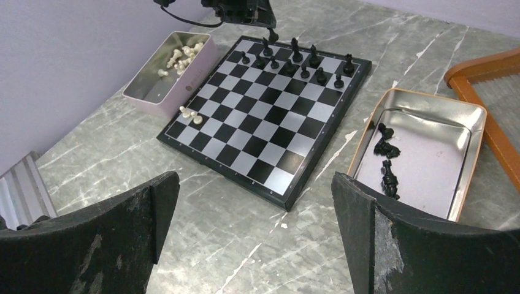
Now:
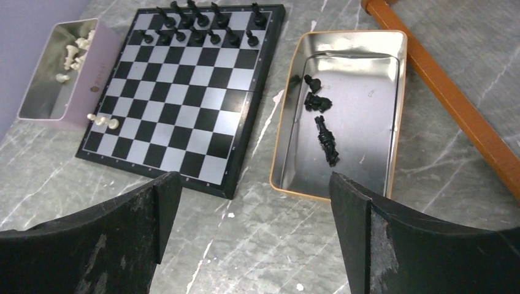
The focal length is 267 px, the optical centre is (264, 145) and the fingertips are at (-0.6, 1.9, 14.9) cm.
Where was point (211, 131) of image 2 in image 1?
[285, 148]
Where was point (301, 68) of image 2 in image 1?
[377, 116]
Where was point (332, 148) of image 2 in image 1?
[394, 190]
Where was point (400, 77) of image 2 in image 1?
[471, 147]
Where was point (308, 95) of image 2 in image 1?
[380, 140]
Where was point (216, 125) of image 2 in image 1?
[290, 144]
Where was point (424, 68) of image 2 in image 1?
[497, 143]
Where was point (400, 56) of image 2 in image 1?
[474, 129]
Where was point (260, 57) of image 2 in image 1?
[342, 98]
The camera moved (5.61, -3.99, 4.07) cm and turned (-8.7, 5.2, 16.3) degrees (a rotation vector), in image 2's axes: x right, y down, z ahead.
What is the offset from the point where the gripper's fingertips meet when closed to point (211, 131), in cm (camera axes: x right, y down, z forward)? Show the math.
Same point in image 1: (285, 148)
Lens distortion: small
With the camera's turn undone = (285, 148) rotated by (8.7, -5.2, -16.3) degrees = (255, 105)
Parallax in x = 255 − 211 = 44 px
Pixels from centre = 255 − 264 = -9 px
Depth = (focal length × move right − pixels from centre × move ahead) ÷ parallax = (267 × 5.61 − (-9) × 4.07) ÷ 44 = (1497.87 − (-36.63)) ÷ 44 = 1534.5 ÷ 44 = 34.9 cm
Right of the camera = (x − centre x) × depth ÷ focal length = (211 − 264) × 34.9 ÷ 267 = -6.9 cm
Down from the camera = (y − centre y) × depth ÷ focal length = (131 − 145) × 34.9 ÷ 267 = -1.8 cm
Offset = (right, down, depth) − fingertips = (-6.9, -1.8, 34.9) − (-0.6, 1.9, 14.9) = (-6.3, -3.7, 20.0) cm
Between the fingers? no
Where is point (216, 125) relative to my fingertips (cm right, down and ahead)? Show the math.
Same point in image 1: (290, 144)
Lens distortion: small
With the camera's turn undone = (290, 144) rotated by (8.7, -5.2, -16.3) degrees = (259, 100)
Parallax in x = 259 − 216 = 43 px
Pixels from centre = 259 − 264 = -5 px
Depth = (focal length × move right − pixels from centre × move ahead) ÷ parallax = (267 × 5.61 − (-5) × 4.07) ÷ 43 = (1497.87 − (-20.35)) ÷ 43 = 1518.22 ÷ 43 = 35.3 cm
Right of the camera = (x − centre x) × depth ÷ focal length = (216 − 264) × 35.3 ÷ 267 = -6.3 cm
Down from the camera = (y − centre y) × depth ÷ focal length = (125 − 145) × 35.3 ÷ 267 = -2.6 cm
Offset = (right, down, depth) − fingertips = (-6.3, -2.6, 35.3) − (-0.6, 1.9, 14.9) = (-5.7, -4.5, 20.4) cm
Between the fingers? no
